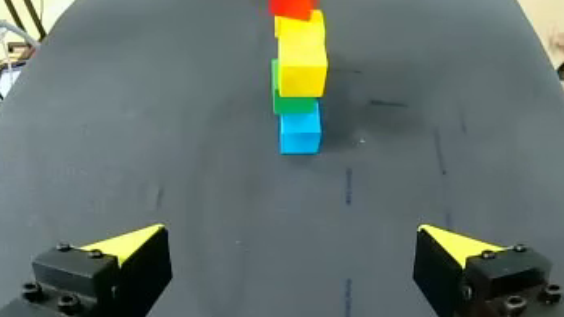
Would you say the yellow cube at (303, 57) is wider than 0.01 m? yes
